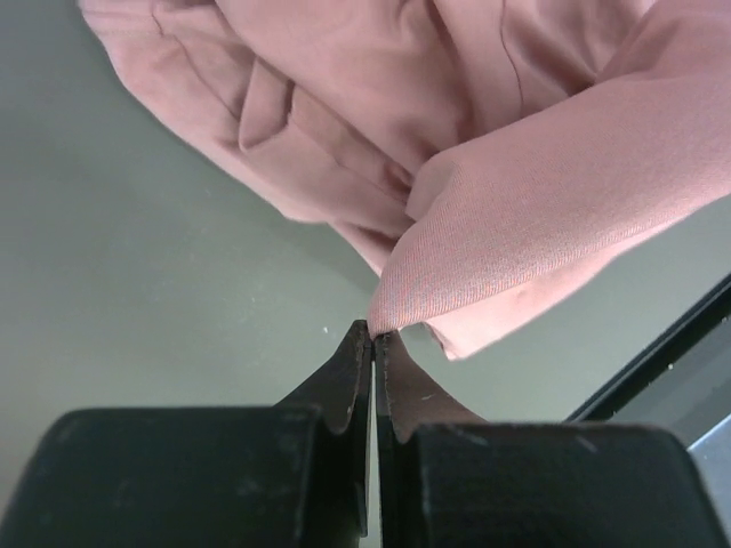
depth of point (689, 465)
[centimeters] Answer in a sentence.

From where the picture was taken, point (689, 465) is about 3.2cm away.

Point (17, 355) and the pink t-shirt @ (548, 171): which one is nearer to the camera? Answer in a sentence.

In this photo, of point (17, 355) and the pink t-shirt @ (548, 171), the one closer to the camera is the pink t-shirt @ (548, 171).

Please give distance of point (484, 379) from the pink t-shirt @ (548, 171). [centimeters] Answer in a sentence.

Measured point to point, point (484, 379) and the pink t-shirt @ (548, 171) are 21.0cm apart.

